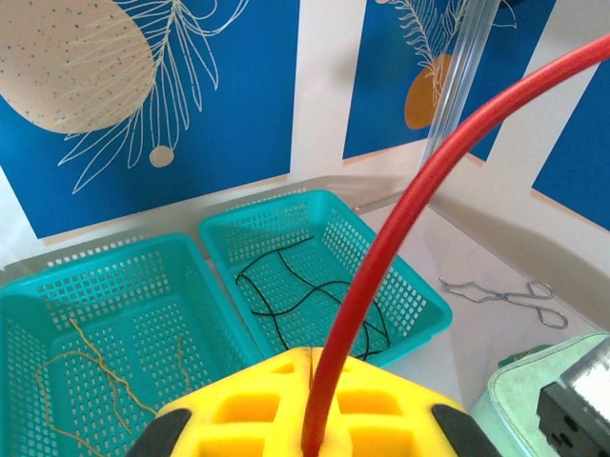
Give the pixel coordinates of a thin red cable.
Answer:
(401, 228)

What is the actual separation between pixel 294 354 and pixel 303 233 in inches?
25.76

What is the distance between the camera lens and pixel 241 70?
54.7 cm

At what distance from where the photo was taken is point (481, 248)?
2.569ft

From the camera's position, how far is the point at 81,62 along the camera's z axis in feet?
1.430

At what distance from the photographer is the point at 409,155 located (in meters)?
0.890

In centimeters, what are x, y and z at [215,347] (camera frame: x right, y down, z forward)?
(-12.7, 16.8, 52.8)

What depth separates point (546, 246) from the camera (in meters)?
0.753

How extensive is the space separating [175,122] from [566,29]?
65.5cm

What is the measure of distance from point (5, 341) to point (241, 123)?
1.390ft

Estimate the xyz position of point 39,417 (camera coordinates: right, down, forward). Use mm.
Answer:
(-307, 219, 429)

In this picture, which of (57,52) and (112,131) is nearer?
(57,52)

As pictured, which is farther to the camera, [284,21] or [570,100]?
[570,100]

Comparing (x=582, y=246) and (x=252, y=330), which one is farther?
(x=582, y=246)

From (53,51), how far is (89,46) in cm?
3.7

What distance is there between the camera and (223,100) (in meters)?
0.559

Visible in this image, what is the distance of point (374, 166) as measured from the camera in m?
0.840

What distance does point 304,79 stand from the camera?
614 millimetres
